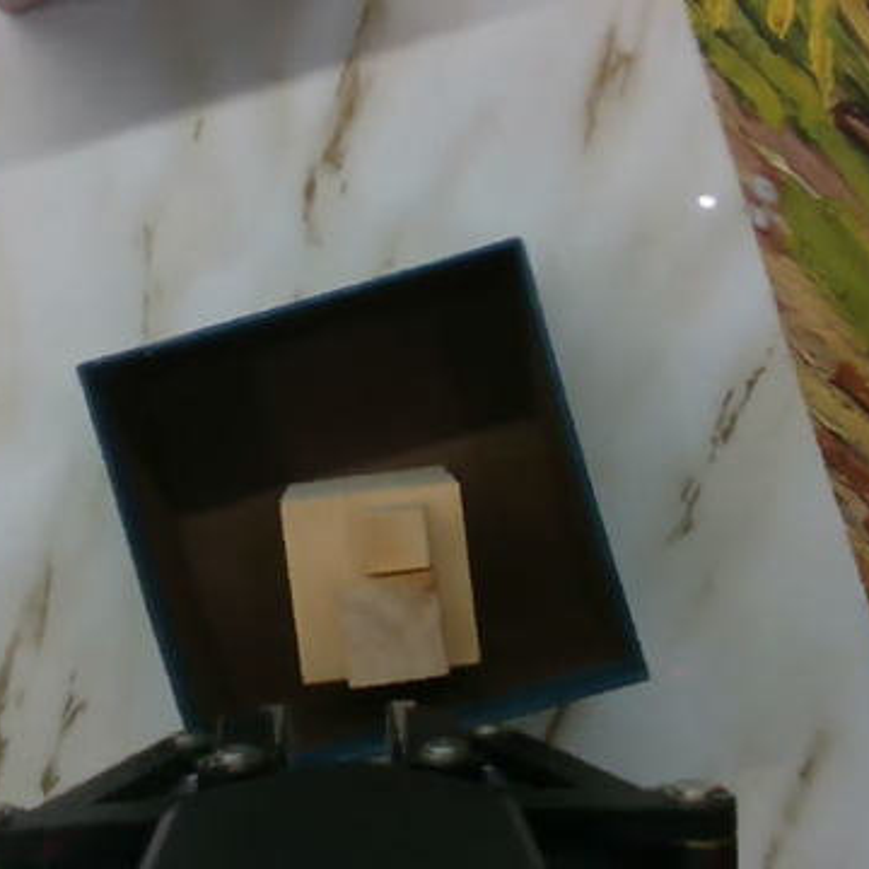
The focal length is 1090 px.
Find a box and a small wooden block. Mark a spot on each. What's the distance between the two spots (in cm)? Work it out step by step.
Box: at (387, 375), depth ~ 40.7 cm
Small wooden block: at (392, 628), depth ~ 32.5 cm
Offset across the image ~ 7.9 cm
Depth offset = 40.7 - 32.5 = 8.2 cm
Total distance = sqrt(offset across the image**2 + depth offset**2) = sqrt(7.9**2 + 8.2**2) = 11.4 cm
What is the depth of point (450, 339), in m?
0.406
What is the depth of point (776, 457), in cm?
41.0
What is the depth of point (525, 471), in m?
0.408
